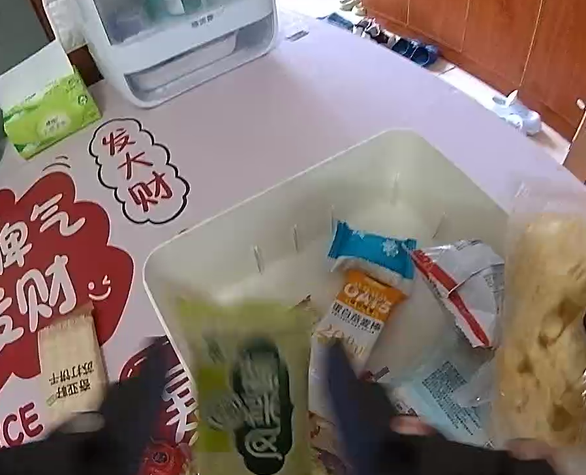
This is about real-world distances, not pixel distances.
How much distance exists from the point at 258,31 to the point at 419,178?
34.2 cm

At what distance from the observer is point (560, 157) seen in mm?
1401

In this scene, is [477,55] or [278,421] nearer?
[278,421]

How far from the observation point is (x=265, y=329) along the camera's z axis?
106 mm

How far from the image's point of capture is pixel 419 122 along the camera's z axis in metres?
0.451

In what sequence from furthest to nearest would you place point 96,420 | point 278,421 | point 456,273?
point 456,273
point 278,421
point 96,420

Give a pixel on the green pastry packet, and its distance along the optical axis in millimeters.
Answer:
[250,399], 97 millimeters

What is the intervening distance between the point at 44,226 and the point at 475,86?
6.124ft

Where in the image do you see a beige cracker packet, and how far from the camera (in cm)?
[70,360], 29.0 cm

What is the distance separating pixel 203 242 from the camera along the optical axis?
0.919 ft

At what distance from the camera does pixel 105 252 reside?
36.9 cm

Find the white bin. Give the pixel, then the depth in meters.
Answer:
(374, 150), 0.320 meters

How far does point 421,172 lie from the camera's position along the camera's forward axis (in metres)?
0.332

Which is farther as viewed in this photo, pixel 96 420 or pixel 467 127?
pixel 467 127

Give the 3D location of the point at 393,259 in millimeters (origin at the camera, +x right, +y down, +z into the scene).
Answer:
(82, 17, 322)

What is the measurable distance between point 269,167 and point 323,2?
236.5 cm

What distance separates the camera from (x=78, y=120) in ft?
1.566

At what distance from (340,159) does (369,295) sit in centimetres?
10.5

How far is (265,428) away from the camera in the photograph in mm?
95

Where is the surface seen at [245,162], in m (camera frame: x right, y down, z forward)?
(-0.051, -0.081, 0.427)
